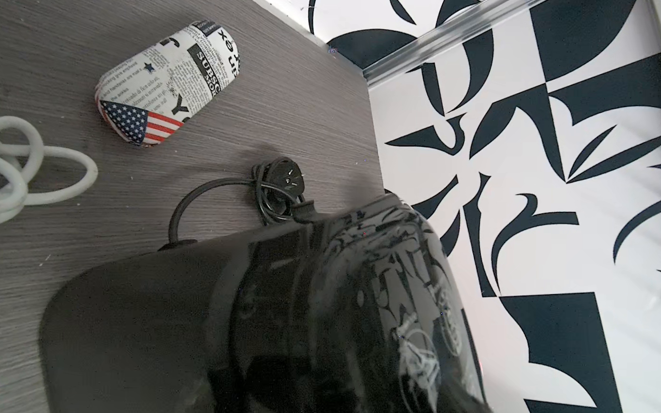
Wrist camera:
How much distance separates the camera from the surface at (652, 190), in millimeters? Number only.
484
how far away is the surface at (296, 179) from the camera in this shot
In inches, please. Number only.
16
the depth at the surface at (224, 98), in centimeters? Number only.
37
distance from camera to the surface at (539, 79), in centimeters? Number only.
57
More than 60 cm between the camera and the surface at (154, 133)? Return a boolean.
false
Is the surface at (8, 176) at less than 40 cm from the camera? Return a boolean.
true
